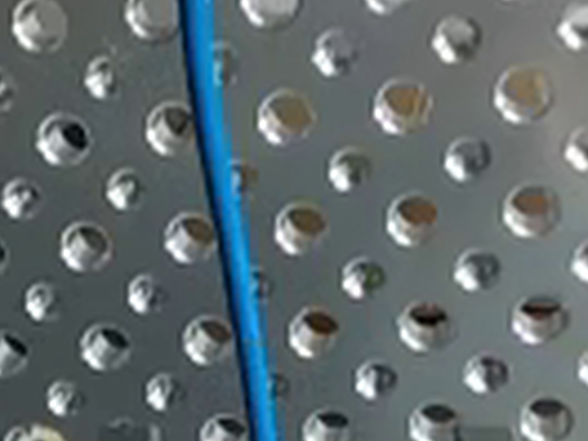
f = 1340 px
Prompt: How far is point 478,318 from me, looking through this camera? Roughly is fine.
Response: Approximately 24 cm.

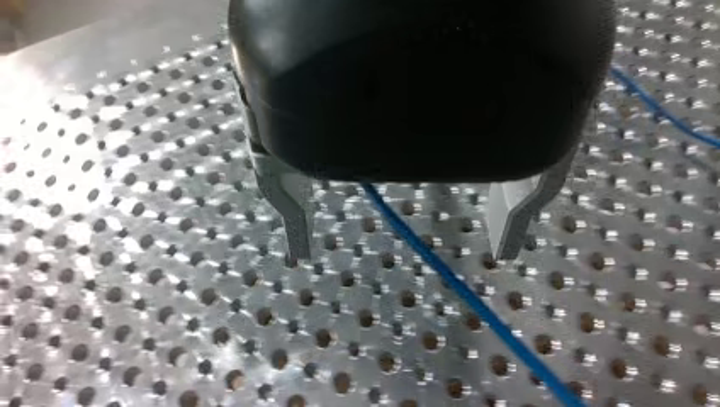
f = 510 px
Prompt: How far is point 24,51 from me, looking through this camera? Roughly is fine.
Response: Approximately 32 cm.

